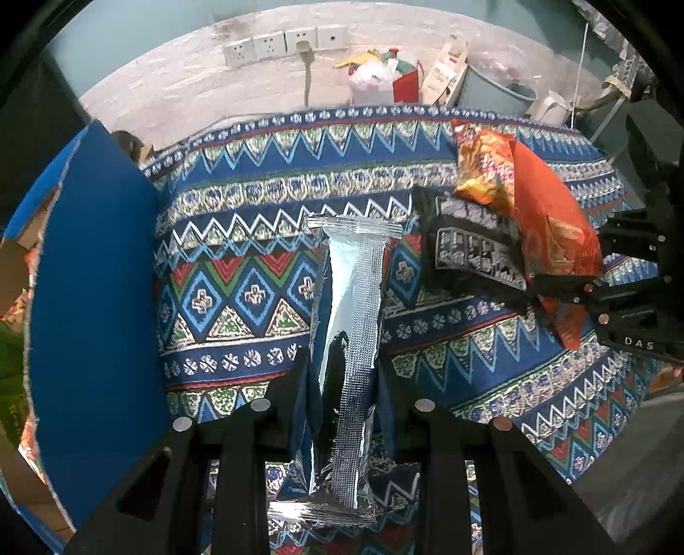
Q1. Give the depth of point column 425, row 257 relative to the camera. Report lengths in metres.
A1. 0.194 meters

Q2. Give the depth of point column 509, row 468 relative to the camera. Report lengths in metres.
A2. 0.045 meters

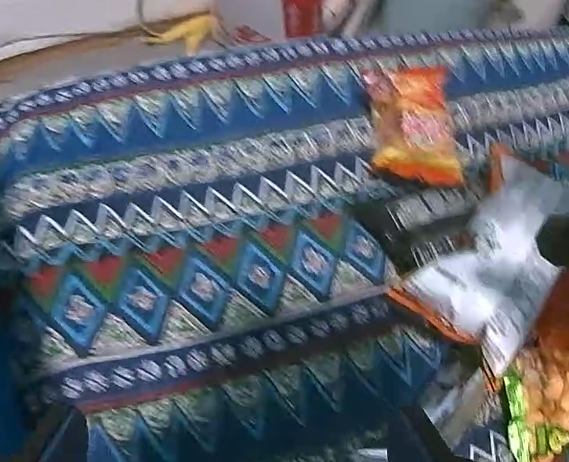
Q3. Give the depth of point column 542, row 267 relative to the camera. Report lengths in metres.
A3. 0.244 meters

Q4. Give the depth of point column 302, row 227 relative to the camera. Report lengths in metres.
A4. 0.310 meters

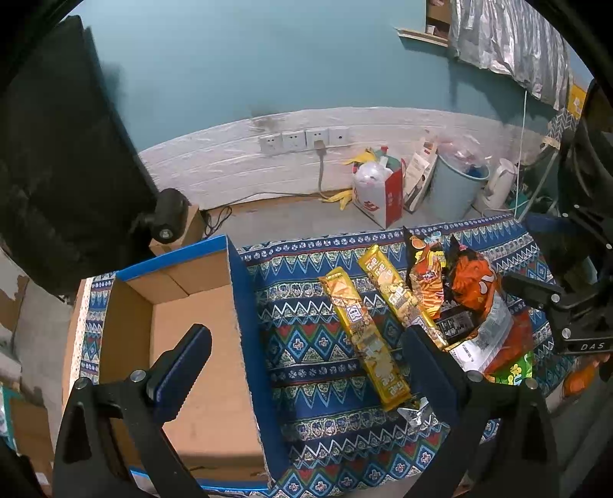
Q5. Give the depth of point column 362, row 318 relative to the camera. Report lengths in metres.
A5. 0.312 meters

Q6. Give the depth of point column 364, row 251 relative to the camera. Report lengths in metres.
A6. 0.397 meters

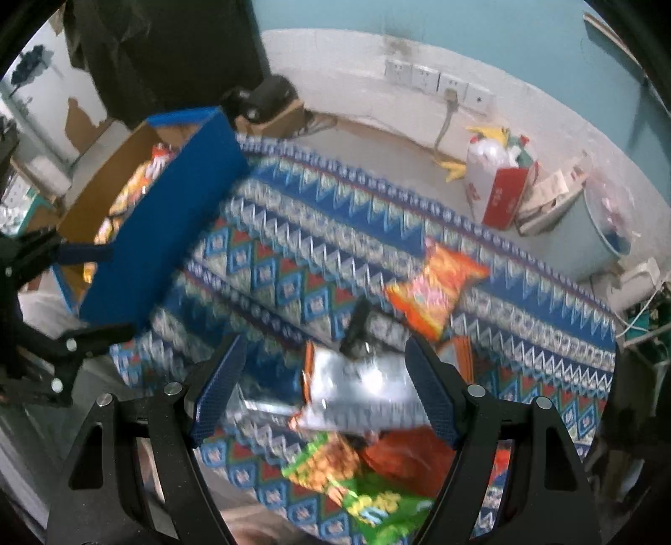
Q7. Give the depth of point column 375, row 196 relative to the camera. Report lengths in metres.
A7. 0.308 meters

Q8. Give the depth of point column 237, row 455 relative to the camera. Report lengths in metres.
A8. 0.204 meters

